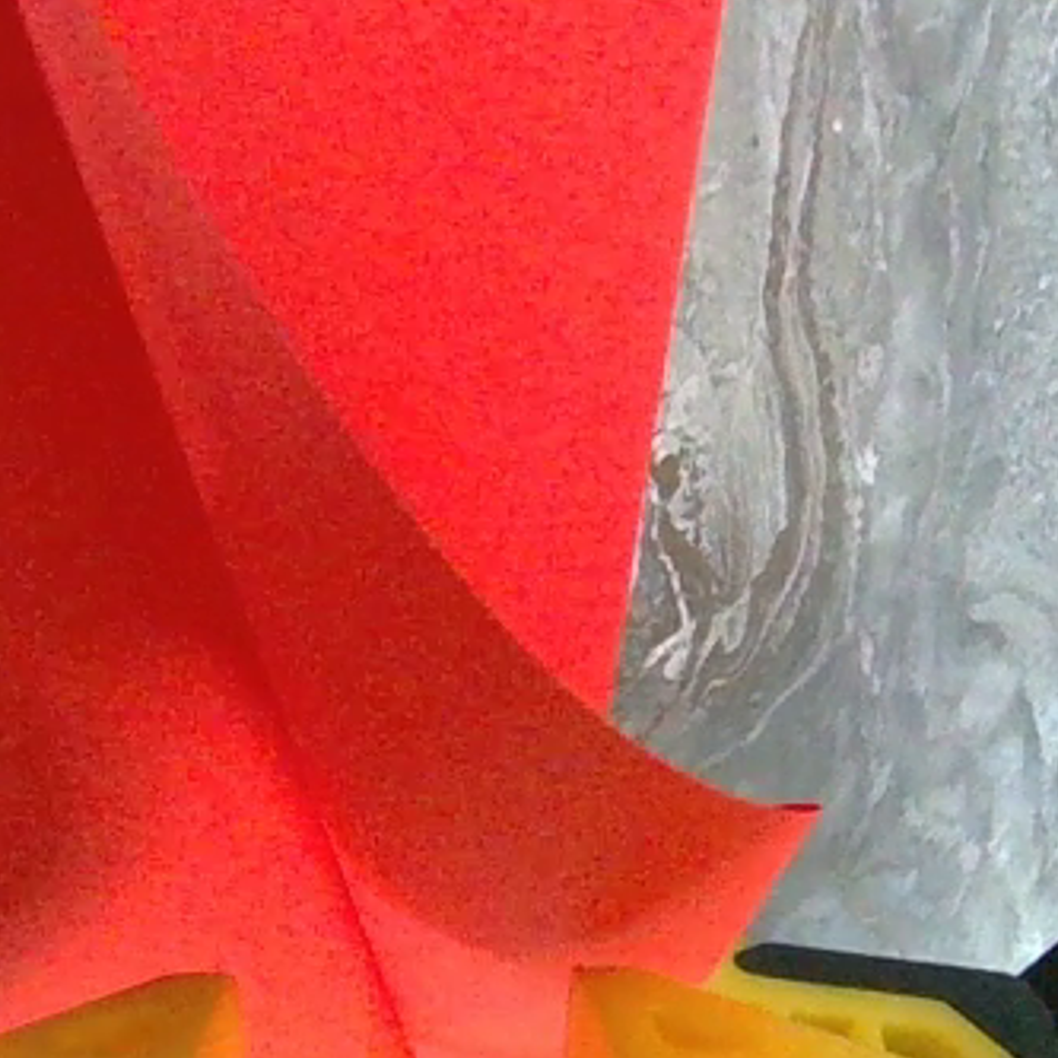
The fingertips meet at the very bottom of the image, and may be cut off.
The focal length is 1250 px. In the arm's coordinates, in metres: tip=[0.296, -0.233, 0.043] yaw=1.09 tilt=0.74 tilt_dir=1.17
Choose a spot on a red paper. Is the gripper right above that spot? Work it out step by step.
Red paper: at (17, 459)
Spot straight below the gripper: (240, 912)
Gap right in the picture ≈ -0.013 m
Gap up in the picture ≈ 0.042 m
Picture right, in the arm's axes = (cos(yaw), sin(yaw)) = (cos(1.09), sin(1.09)) = (0.462, 0.887)
Picture up, in the arm's axes = (-sin(yaw), cos(yaw)) = (-0.887, 0.462)
Move = gap right · picture right + gap up · picture up = -0.013 · (0.462, 0.887) + 0.042 · (-0.887, 0.462) = (-0.043, 0.008) m
Target = tip + move = (0.296, -0.233) + (-0.043, 0.008) = (0.253, -0.225) m
Distance to move = √((-0.043)² + 0.008²) = 0.044 m
Lined up (within 0.02 m)? 0.044 ≥ 0.02, so no
